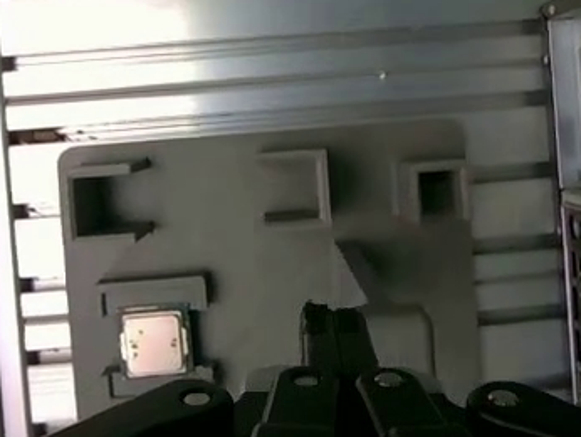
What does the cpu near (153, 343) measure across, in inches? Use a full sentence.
The real-world width of the cpu near (153, 343) is close to 1.3 in.
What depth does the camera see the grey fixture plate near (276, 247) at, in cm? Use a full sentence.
The grey fixture plate near (276, 247) appears at a camera distance of 35.5 cm.
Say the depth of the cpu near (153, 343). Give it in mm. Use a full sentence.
From where the picture was taken, the cpu near (153, 343) is about 341 mm away.
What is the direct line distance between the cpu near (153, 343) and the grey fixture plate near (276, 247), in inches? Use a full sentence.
The grey fixture plate near (276, 247) lies at a distance from the cpu near (153, 343) of about 3.1 in.
